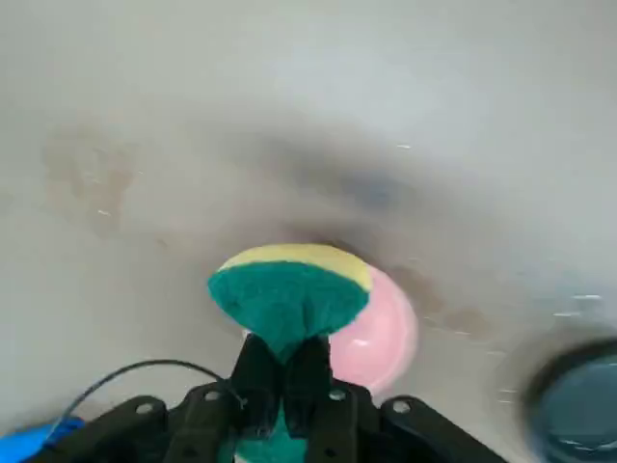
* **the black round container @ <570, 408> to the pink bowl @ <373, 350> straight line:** 0.206 metres
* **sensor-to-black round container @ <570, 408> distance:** 0.363 metres
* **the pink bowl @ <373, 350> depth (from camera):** 0.348 metres
